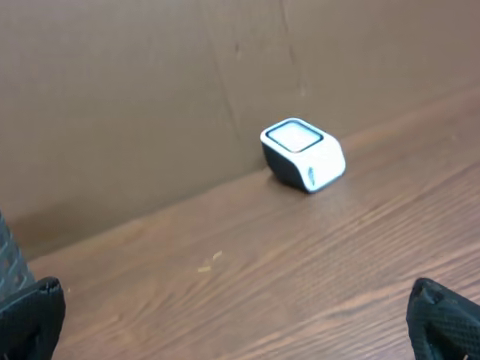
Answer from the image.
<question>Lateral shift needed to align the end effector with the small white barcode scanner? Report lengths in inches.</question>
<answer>4.3 inches to the right</answer>
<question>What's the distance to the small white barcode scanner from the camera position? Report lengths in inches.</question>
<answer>19.8 inches</answer>
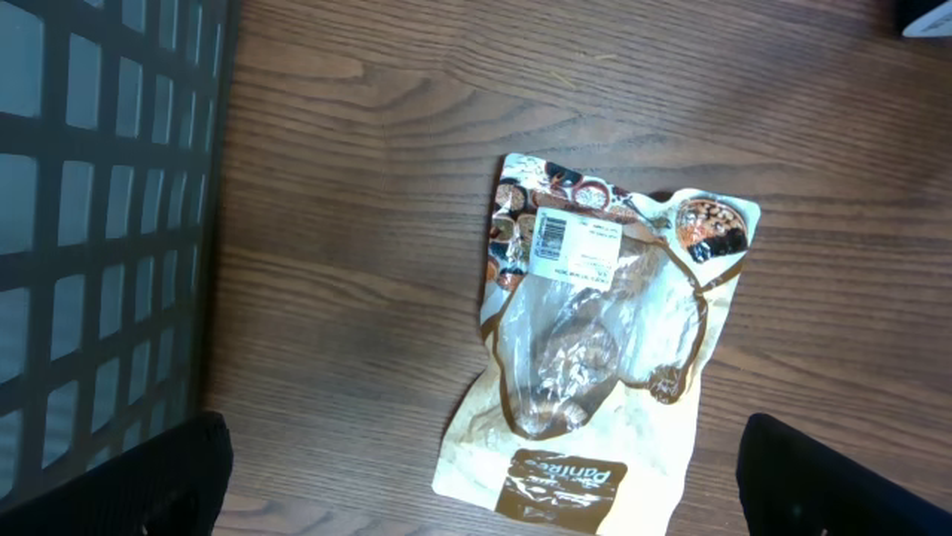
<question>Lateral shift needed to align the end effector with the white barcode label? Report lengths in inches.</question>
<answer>2.1 inches to the right</answer>
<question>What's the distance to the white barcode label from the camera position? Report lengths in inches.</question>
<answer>10.8 inches</answer>
